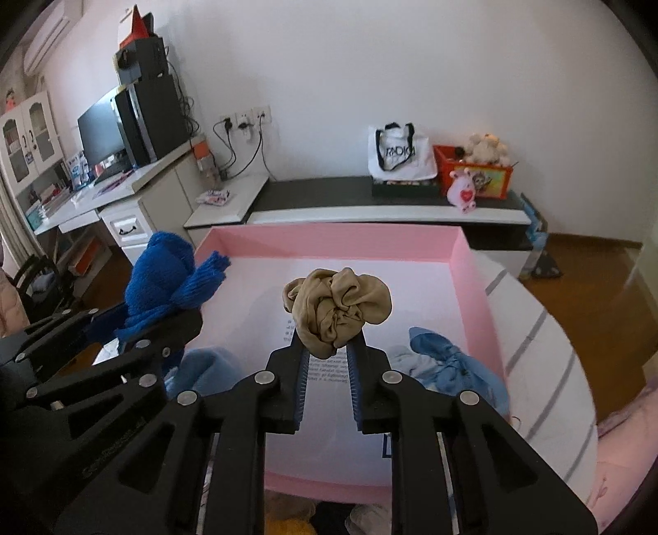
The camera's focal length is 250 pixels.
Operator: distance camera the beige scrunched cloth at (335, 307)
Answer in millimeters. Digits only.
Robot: 100
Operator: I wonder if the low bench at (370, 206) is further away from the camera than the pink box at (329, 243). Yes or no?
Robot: yes
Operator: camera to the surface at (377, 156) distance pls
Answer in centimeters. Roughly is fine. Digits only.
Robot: 98
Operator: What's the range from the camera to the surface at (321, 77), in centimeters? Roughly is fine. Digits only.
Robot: 86
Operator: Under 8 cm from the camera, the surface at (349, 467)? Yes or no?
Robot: no
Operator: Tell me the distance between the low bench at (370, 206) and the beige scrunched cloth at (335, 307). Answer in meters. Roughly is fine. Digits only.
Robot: 0.91
